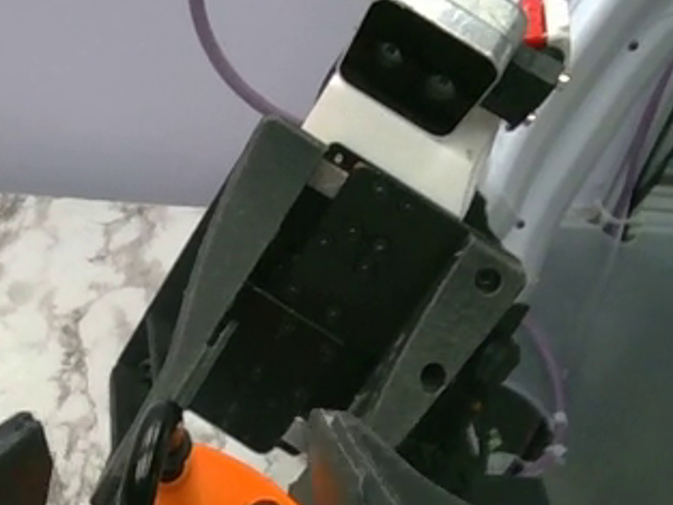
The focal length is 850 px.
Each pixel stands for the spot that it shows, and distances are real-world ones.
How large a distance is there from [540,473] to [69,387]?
33.8cm

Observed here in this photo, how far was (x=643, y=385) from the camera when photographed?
0.700m

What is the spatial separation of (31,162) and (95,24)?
0.154m

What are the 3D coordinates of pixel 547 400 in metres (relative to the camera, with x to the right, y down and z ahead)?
(0.159, 0.114, 0.663)

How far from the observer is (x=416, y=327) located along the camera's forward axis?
9.80 inches

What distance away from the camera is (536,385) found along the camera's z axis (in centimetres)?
67.4

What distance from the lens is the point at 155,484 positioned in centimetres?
15.8

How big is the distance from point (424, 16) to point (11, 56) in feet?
1.911

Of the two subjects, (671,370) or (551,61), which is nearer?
(551,61)

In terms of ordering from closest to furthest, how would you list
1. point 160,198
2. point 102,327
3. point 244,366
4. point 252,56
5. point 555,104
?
point 244,366, point 555,104, point 102,327, point 252,56, point 160,198

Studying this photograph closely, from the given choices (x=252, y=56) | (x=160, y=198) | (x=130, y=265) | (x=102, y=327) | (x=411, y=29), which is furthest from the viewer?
(x=160, y=198)

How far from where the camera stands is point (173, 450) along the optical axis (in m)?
0.184

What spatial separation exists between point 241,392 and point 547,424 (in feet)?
1.356

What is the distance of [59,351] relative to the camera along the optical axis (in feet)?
1.988

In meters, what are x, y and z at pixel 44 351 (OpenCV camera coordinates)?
(-0.218, 0.073, 0.603)

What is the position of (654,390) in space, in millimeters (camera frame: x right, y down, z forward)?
(249, 110, 700)

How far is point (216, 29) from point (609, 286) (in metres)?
0.418

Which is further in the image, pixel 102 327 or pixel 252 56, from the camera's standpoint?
pixel 252 56

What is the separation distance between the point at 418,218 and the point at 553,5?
0.074 metres

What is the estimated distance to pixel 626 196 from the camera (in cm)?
84.1

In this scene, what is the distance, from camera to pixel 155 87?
0.760 meters

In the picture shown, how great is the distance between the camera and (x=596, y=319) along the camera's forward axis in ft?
2.483

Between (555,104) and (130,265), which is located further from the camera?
(130,265)
